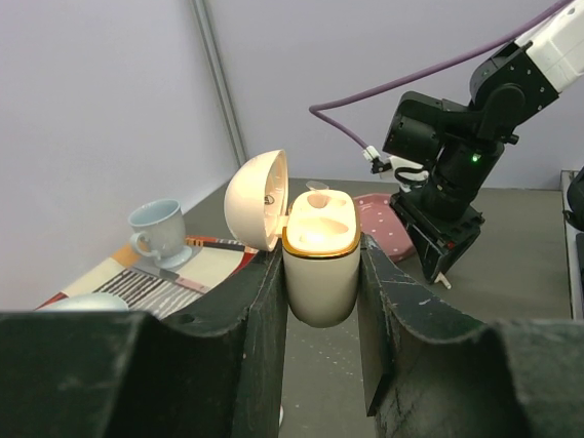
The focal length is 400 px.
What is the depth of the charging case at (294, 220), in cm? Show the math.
Physical span ≈ 5.2 cm
Endpoints: (249, 161), (356, 299)
Apparent span = √((356 - 249)² + (299 - 161)²) = 175 px
Depth = focal length × physical span / apparent span = 400 × 5.2 / 175 = 11.9 cm
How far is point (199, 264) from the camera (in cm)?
66.7
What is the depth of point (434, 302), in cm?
8.7
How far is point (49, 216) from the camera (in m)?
0.641
